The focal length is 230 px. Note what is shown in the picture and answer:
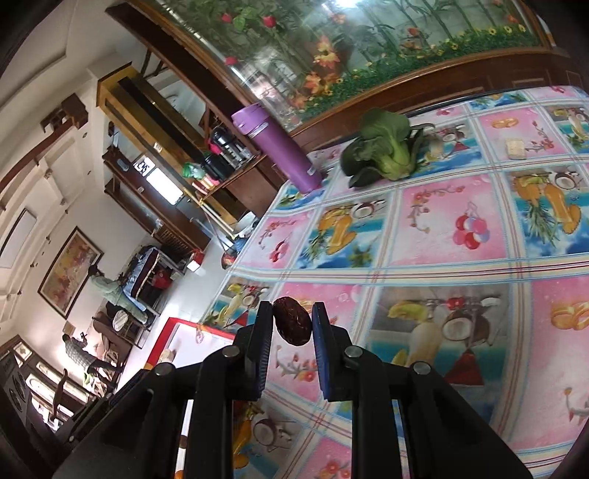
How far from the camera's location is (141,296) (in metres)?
3.256

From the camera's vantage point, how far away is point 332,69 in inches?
35.00

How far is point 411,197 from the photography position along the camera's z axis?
255mm

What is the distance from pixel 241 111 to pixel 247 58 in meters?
1.086

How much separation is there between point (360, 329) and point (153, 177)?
560.6cm

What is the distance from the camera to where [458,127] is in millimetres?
254

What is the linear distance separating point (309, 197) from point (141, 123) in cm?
208.6

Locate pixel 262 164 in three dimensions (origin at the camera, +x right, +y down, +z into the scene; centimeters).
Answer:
(-19.1, -55.0, 140.5)

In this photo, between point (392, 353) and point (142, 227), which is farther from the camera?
point (142, 227)

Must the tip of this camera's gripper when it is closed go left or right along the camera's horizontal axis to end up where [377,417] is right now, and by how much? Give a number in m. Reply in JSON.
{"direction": "right", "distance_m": 0.021}

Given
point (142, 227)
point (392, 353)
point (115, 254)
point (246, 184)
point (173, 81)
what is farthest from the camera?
point (142, 227)

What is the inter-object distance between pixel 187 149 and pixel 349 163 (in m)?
2.087

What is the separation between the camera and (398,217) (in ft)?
0.822

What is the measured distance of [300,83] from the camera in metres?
1.026

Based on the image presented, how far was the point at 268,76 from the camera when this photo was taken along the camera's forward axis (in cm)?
106.0

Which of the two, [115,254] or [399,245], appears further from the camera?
[115,254]

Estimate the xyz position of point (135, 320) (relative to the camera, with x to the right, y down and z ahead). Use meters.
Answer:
(-2.622, 1.193, 3.011)

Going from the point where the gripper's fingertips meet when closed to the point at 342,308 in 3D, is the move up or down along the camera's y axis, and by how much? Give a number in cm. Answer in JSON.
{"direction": "down", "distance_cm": 2.4}

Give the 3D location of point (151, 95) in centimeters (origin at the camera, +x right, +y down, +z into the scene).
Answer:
(-139.9, -152.9, 154.3)

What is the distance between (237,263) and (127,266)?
4815 mm

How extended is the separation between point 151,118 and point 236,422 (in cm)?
237.4

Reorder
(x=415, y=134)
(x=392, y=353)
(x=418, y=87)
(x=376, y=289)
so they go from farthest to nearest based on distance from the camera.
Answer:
(x=418, y=87) → (x=415, y=134) → (x=376, y=289) → (x=392, y=353)

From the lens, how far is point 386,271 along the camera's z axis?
215mm

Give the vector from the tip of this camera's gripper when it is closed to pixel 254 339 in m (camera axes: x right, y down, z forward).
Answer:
(-0.016, 0.000, -0.044)

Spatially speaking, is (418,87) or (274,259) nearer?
(274,259)

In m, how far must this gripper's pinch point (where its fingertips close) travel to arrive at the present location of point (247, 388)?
0.068

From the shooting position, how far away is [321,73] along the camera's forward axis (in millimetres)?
923
